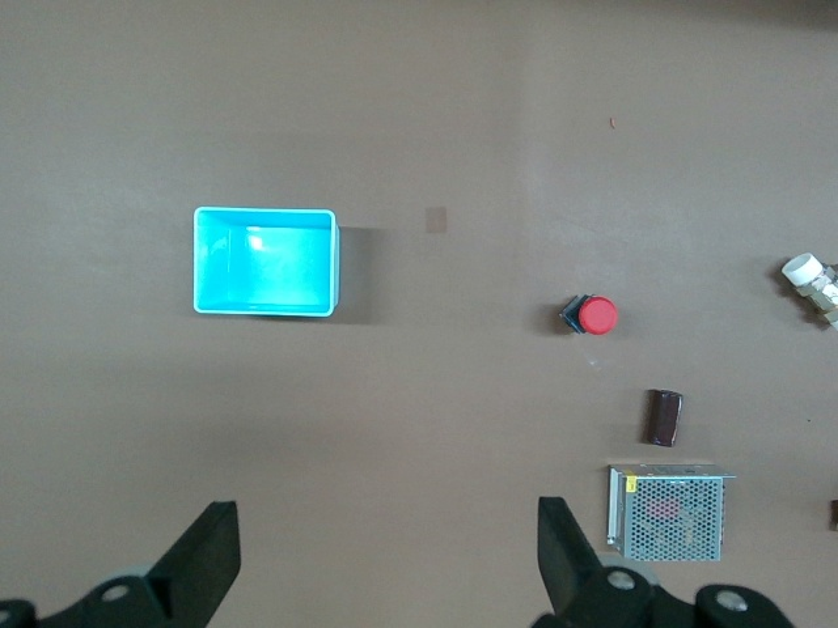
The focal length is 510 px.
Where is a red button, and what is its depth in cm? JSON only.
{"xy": [597, 314], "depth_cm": 52.3}
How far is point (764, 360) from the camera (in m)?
0.595
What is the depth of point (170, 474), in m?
0.608
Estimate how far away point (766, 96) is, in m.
0.573
